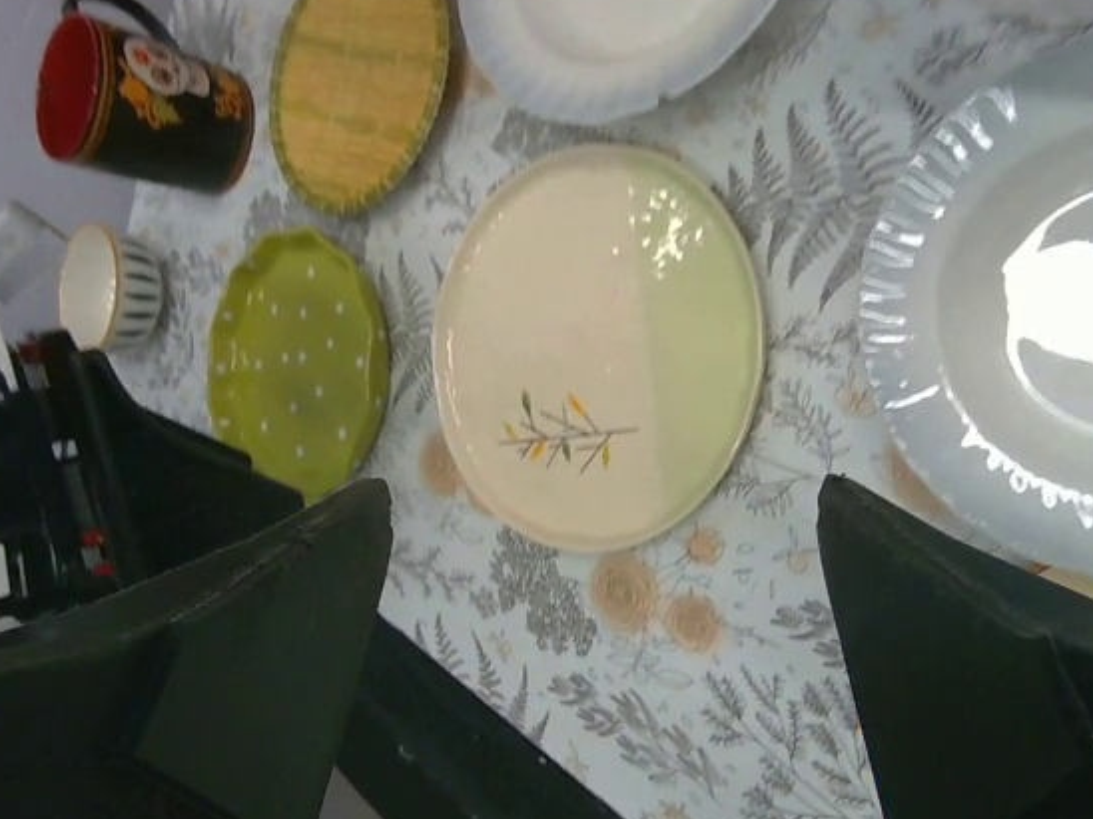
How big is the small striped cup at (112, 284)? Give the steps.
Physical span ≈ 9.4 cm
Edges: (108, 349), (116, 234)
Apparent span = √((116 - 108)² + (349 - 234)²) = 115 px
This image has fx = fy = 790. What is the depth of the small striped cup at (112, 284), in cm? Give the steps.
Distance from the camera = focal length × physical span / apparent span = 790 × 9.4 / 115 = 64.6 cm
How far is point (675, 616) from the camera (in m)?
0.387
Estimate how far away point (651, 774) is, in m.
0.393
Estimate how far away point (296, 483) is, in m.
0.548
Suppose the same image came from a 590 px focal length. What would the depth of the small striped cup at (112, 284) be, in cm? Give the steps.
Distance from the camera = focal length × physical span / apparent span = 590 × 9.4 / 115 = 48.2 cm
